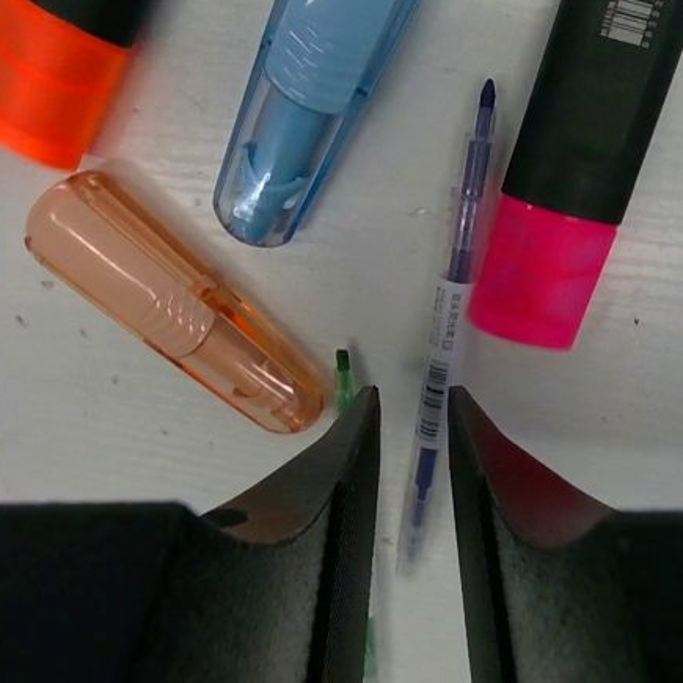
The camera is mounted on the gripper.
Sweeping your eyes across from the left edge, would the peach highlighter @ (x=171, y=299) be seen after or before the midpoint? -> Before.
Would the peach highlighter @ (x=171, y=299) be right of centre in a horizontally flipped copy of this image? -> Yes.
In a left-right flipped copy of this picture, which side would the orange highlighter @ (x=55, y=40) be on relative to the pink highlighter @ (x=581, y=165), left or right? -> Right.
